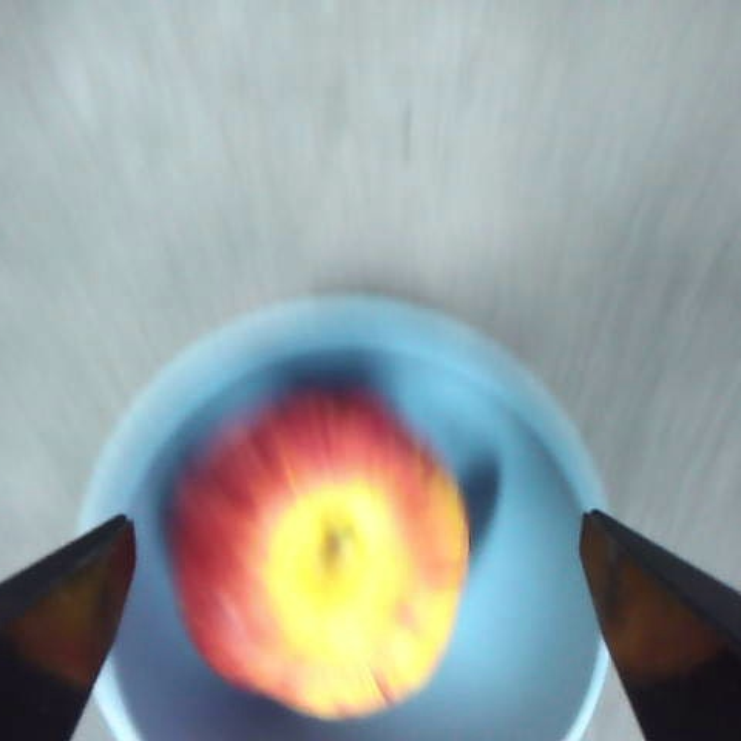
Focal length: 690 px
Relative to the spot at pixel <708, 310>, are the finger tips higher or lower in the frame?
The finger tips are lower in the frame.
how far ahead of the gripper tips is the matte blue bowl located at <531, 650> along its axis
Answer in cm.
It's 3.8 centimeters.
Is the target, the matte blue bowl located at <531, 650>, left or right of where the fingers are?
I'm going with right.
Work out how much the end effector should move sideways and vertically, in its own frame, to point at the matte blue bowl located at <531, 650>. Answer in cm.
You'd move 4.4 centimeters to the right and 6.1 centimeters down.
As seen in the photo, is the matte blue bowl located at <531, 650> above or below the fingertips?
In the photo, the matte blue bowl located at <531, 650> is below the fingertips.
